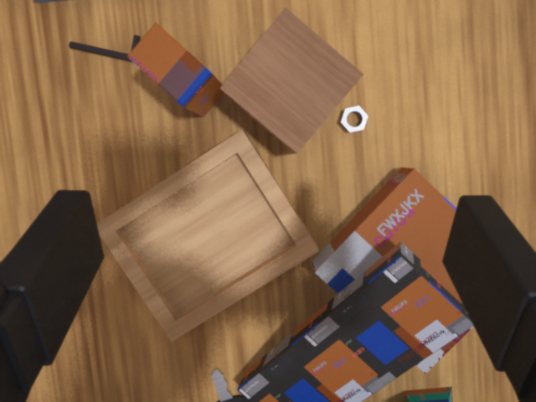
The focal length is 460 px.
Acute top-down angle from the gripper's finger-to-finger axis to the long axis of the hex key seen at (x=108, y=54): 12 degrees
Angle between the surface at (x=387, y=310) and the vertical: 72 degrees
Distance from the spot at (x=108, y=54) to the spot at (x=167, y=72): 7.2 centimetres
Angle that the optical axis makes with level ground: 84 degrees
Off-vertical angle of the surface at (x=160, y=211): 90 degrees
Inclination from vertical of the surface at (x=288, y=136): 90 degrees
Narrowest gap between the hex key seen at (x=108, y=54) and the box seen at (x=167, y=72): 1.5 centimetres
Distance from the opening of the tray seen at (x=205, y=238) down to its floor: 0.8 centimetres
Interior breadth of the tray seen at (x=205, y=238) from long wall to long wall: 5.9 centimetres
